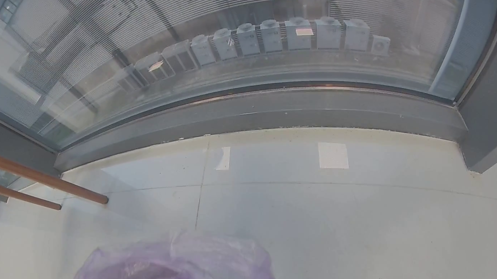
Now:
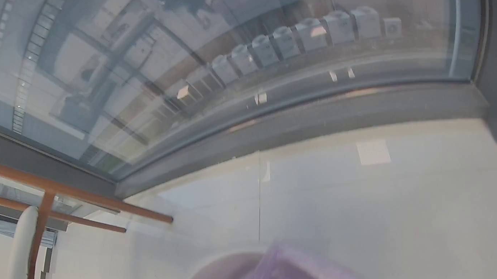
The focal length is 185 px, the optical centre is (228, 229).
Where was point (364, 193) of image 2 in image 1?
[317, 196]
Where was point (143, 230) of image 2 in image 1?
[78, 208]
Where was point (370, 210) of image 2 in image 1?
[320, 215]
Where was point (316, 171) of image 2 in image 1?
[268, 164]
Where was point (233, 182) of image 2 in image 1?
[177, 165]
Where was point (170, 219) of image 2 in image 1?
[105, 200]
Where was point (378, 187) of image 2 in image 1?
[333, 191]
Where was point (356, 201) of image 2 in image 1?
[306, 204]
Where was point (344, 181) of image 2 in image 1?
[297, 180]
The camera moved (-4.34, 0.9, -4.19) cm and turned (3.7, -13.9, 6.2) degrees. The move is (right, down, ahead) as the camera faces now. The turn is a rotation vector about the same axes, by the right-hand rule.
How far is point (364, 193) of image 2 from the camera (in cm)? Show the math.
Same point in image 1: (317, 196)
Lens distortion: too large to triangulate
Estimated depth: about 31.6 cm
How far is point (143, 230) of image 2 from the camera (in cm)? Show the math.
Same point in image 1: (78, 208)
Lens distortion: too large to triangulate
Estimated depth: about 67.8 cm
